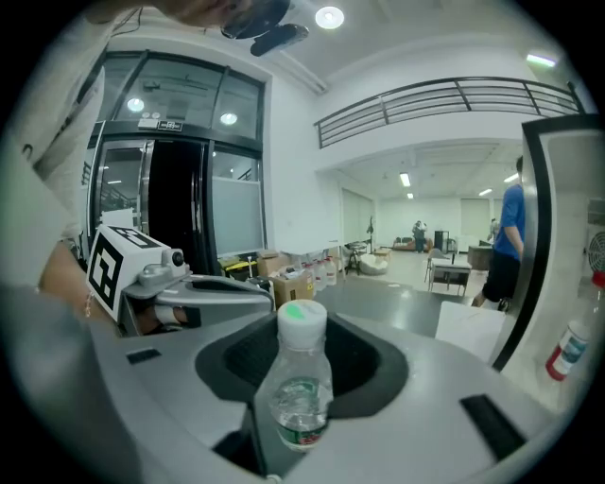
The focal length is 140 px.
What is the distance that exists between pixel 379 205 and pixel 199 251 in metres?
7.456

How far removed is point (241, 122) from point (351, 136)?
7.113 ft

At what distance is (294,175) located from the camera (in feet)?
8.634

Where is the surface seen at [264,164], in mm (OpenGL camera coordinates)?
(-744, 1428, -2352)

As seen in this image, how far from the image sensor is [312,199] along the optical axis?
10.039 ft

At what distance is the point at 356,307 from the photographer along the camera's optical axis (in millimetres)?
1807

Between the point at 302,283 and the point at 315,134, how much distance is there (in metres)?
3.409

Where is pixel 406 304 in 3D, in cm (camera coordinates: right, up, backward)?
(143.3, -87.8, -168.0)

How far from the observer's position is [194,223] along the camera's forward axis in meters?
2.126

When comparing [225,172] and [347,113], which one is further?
[347,113]

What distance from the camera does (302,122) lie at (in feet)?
8.795

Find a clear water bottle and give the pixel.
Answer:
[301,402]

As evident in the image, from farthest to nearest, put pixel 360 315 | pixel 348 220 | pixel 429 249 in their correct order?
pixel 429 249
pixel 348 220
pixel 360 315

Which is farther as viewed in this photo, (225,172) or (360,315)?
(225,172)

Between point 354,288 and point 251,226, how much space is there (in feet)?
7.040

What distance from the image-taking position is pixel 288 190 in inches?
100.82

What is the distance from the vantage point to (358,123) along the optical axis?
90.79 inches

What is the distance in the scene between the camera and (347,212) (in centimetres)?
453.1
